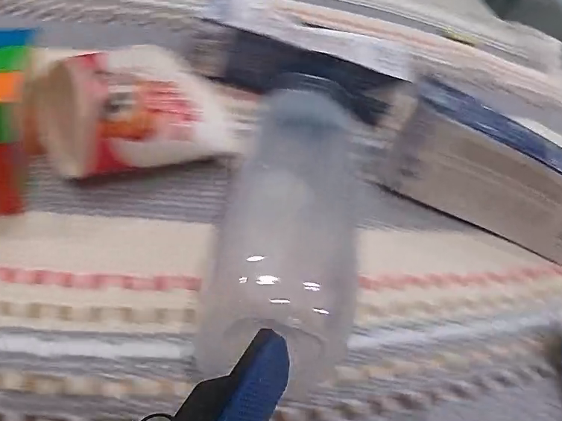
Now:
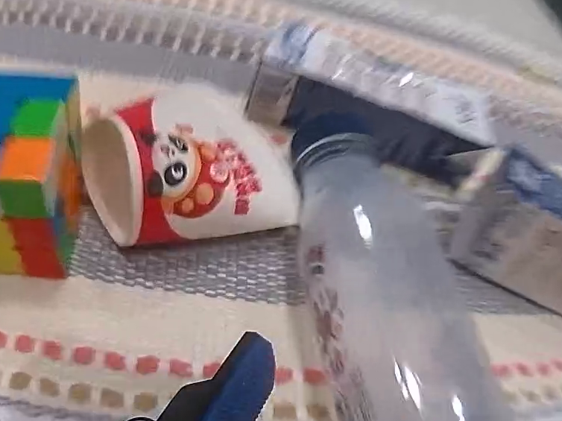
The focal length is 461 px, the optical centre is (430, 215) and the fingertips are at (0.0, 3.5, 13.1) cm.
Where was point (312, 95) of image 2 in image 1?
[242, 51]
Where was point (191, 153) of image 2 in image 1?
[136, 87]
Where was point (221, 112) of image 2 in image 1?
[162, 62]
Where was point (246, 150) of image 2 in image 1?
[186, 89]
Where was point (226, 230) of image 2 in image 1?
[168, 158]
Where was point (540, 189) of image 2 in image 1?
[458, 109]
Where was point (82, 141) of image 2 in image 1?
[38, 90]
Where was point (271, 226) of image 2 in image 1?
[209, 154]
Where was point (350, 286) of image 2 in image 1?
[290, 213]
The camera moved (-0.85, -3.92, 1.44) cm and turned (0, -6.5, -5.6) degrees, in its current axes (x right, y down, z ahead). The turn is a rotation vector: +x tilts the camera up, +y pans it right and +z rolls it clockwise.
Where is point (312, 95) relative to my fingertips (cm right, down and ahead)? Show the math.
In image 1: (242, 51)
Lens distortion: too large to triangulate
Depth ≈ 21.6 cm
Right of the camera ≈ -5.8 cm
Down from the camera ≈ -5.9 cm
From the fingertips = (right, down, depth) - fingertips = (-5.8, -5.9, 21.6) - (0.0, 3.5, 13.1) = (-5.8, -9.4, 8.5) cm
If I closed now, would that point be between the fingertips? no
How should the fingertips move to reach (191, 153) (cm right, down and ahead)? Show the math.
In image 1: (136, 87)
Lens distortion: too large to triangulate
Depth ≈ 14.8 cm
Right of the camera ≈ -8.6 cm
Down from the camera ≈ -2.2 cm
From the fingertips = (right, down, depth) - fingertips = (-8.6, -2.2, 14.8) - (0.0, 3.5, 13.1) = (-8.6, -5.7, 1.7) cm
If I closed now, would that point be between the fingertips? no
